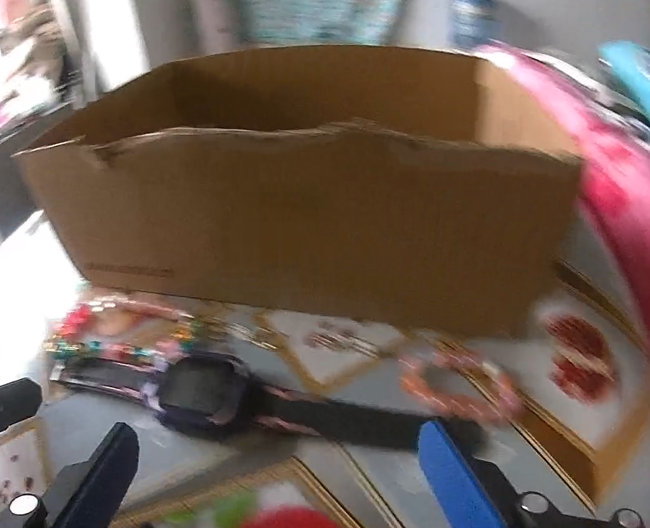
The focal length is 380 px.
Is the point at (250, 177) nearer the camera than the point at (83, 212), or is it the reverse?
the point at (250, 177)

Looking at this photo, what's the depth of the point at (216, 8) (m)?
approximately 1.633 m

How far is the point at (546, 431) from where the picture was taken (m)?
approximately 0.155 m

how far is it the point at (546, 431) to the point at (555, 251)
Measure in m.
approximately 0.087 m

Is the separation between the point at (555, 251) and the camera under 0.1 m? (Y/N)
N

